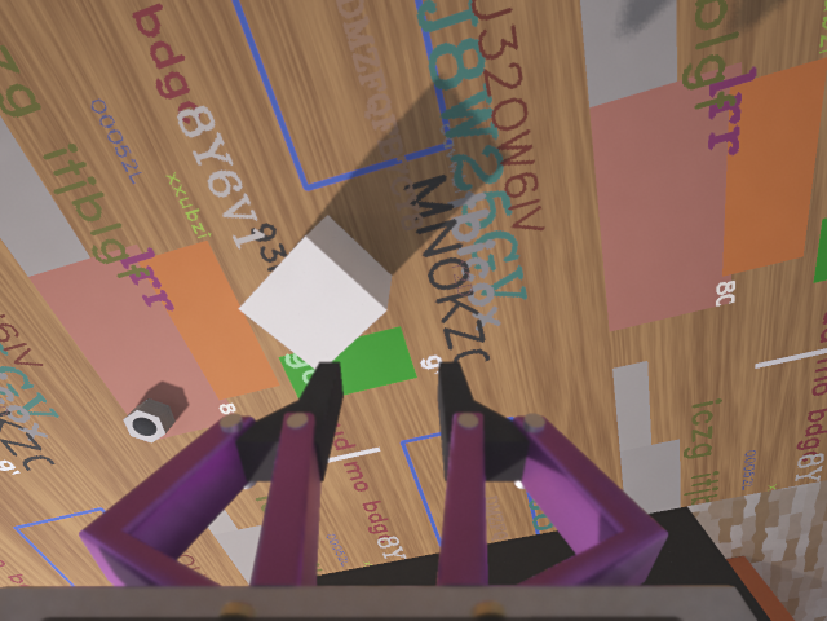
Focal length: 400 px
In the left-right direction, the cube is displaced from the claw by 2.8 centimetres left.
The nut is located 17.8 centimetres from the end effector's fingertips.
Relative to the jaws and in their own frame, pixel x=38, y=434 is 20.7 centimetres left, 9.5 centimetres down and 7.2 centimetres forward.
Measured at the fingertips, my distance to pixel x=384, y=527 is 18.5 centimetres.
